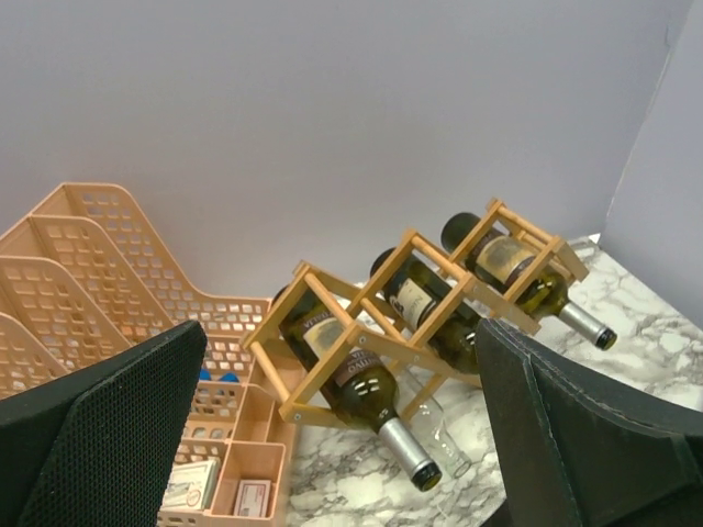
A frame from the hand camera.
**please estimate depth for the rack located at 408,291
(Unit: inches) Number only.**
24.0

**please estimate depth for the surface at 588,120
(Unit: inches) Number only.**
33.5

**please estimate depth for the surface at 514,502
(Unit: inches) Number only.**
4.5

**please estimate depth for the surface at 557,146
(Unit: inches) Number only.**
34.0

**please estimate depth for the surface at 256,118
(Unit: inches) Number only.**
26.0

